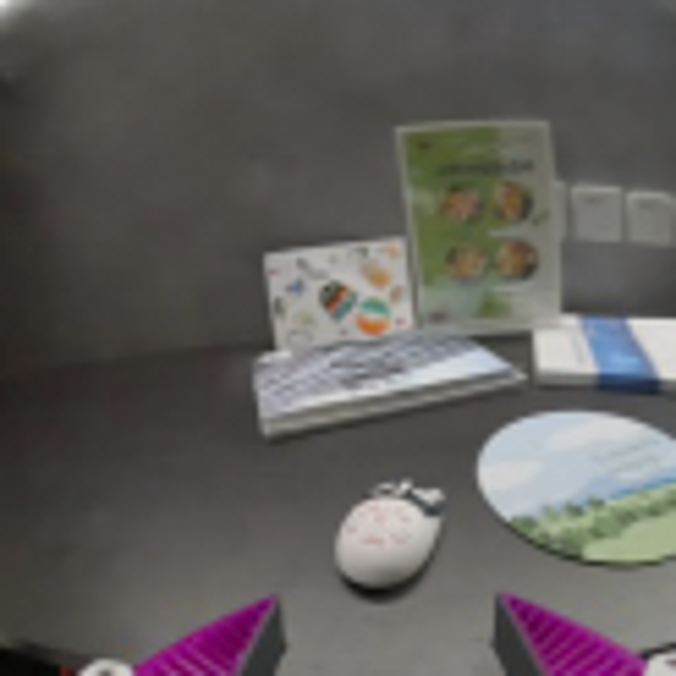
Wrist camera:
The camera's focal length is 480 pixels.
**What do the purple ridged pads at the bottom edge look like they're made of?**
They look like soft rubber or plastic.

**How far is the small grey-white mouse at pixel (387, 535) from where the picture was taken (cm)? Number only.**
28.4

**how far away is the flat booklet at pixel (381, 381) from the camera in this shot
(in cm) Number only.**
56.5

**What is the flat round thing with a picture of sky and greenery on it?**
A round mat, probably a mouse mat

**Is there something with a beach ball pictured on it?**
Yes, a white card or box

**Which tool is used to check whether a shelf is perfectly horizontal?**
A spirit level

**For this image, determine the depth of the round green-and-white mouse mat at pixel (601, 486). (in cm) Number only.**
34.0

**How much is the distance from the round green-and-white mouse mat at pixel (601, 486) to the dark table at pixel (96, 491) (cm)? Number only.**
47.7

